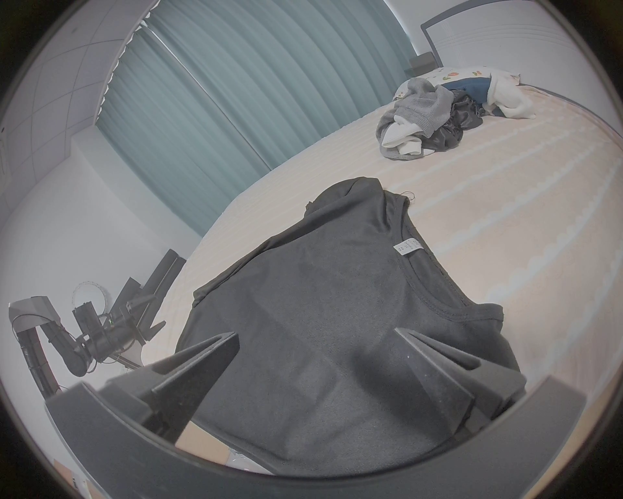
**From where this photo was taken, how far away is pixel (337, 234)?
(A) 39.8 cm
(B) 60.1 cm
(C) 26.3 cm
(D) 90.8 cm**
C

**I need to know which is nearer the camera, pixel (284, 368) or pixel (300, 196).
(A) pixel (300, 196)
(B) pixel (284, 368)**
B

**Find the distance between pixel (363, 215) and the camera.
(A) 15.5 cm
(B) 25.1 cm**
B

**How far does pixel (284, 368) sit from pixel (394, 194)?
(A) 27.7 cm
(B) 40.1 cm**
A

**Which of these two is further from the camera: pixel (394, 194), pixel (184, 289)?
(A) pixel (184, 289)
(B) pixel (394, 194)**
A

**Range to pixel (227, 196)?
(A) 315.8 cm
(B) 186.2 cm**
B

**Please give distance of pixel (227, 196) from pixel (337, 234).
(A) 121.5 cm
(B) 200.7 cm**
B

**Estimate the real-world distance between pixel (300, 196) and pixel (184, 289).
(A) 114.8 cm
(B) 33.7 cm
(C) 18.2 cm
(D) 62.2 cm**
D

